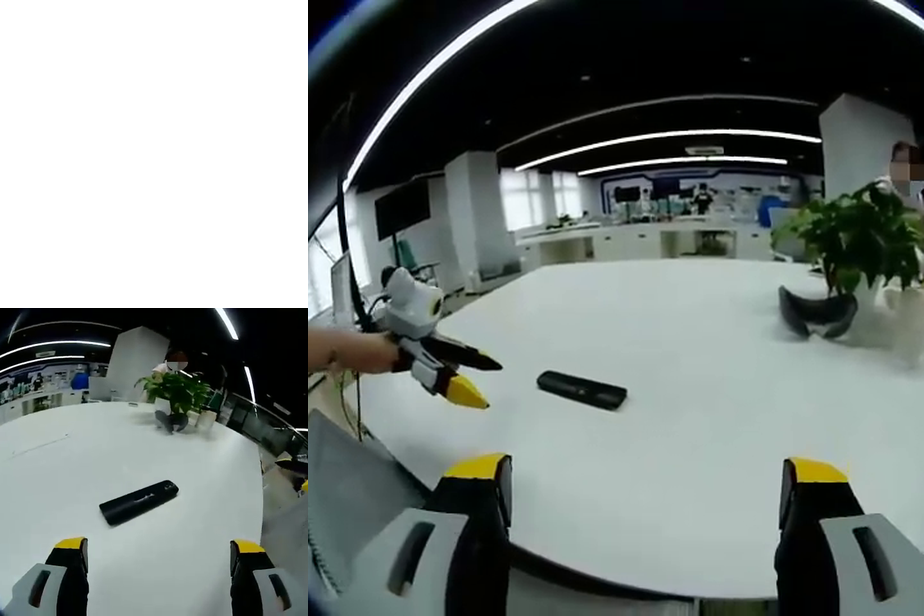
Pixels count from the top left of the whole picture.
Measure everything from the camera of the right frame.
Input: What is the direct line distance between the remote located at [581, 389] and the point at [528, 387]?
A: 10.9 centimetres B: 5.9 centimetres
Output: A
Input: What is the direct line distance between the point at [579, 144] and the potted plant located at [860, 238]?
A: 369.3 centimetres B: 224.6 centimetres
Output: A
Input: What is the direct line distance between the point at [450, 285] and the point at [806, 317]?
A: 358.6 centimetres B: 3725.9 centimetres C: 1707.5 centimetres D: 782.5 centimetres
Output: A
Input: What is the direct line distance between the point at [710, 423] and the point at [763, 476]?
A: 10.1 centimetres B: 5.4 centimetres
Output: A
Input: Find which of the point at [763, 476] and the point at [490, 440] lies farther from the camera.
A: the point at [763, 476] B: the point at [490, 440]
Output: B
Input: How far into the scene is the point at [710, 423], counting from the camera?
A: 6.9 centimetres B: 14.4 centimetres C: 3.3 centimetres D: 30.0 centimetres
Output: D
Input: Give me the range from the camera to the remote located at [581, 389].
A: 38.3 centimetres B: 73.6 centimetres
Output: A
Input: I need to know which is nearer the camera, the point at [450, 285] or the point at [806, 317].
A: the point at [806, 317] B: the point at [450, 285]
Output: A
